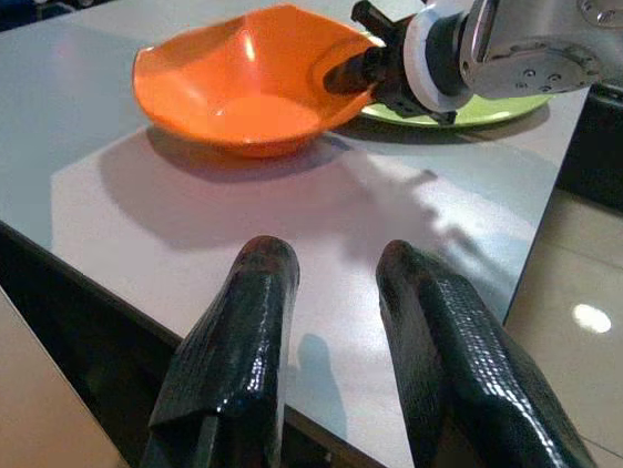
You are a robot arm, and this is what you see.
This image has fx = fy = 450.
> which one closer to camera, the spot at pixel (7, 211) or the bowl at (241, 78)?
The spot at pixel (7, 211) sits closer.
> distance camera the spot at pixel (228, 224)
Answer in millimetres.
The depth is 286 millimetres.
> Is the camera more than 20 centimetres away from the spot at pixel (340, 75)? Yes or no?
Yes.
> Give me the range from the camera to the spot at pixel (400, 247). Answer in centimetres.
9.0 centimetres or so.
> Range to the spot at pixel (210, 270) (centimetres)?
It's roughly 25.7 centimetres from the lens.
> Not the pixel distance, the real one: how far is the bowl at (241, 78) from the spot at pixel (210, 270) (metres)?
Best guess: 0.212 metres.
